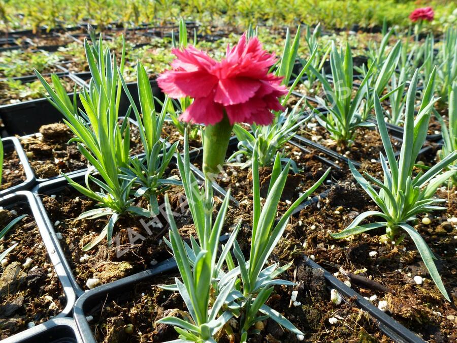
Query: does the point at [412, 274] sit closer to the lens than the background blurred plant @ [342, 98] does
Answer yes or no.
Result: Yes
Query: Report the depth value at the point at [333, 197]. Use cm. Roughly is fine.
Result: 35
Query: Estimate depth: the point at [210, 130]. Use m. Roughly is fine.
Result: 0.21
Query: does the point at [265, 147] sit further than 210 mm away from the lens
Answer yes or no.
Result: Yes
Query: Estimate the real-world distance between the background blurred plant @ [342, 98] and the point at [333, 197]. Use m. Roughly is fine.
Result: 0.12
